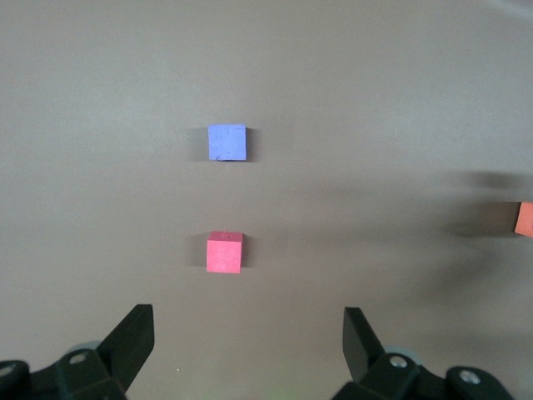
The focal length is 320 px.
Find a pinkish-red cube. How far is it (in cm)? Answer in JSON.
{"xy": [224, 252], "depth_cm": 57.1}
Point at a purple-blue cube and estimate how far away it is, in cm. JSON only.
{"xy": [227, 142], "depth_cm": 53.9}
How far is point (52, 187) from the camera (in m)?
0.595
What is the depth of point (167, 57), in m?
0.566
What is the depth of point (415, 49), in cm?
58.1
